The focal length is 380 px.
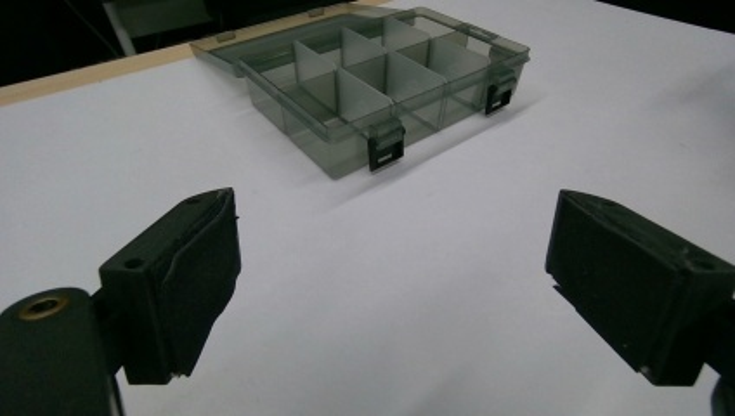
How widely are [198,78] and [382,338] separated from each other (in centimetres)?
30.3

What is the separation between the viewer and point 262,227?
21.5 centimetres

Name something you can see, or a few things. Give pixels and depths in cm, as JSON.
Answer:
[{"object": "box", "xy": [387, 78], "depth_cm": 30.4}]

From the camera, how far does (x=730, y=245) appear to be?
0.211m

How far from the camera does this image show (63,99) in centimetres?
31.8

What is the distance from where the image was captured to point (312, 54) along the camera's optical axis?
29.0cm

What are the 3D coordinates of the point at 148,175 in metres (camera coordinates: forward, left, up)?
(0.247, 0.144, 0.021)

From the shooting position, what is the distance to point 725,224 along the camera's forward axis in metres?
0.222

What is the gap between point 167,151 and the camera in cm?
26.8

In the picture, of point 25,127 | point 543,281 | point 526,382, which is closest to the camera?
point 526,382

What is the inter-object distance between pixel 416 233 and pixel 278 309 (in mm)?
86

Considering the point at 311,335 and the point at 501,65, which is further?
the point at 501,65

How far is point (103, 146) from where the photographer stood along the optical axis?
0.270 meters

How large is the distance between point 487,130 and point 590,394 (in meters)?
0.193

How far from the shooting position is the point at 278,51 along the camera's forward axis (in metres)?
0.306

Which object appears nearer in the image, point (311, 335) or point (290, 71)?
point (311, 335)

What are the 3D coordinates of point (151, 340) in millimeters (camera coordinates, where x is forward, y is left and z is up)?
(66, 38, -24)

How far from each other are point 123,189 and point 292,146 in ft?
0.366
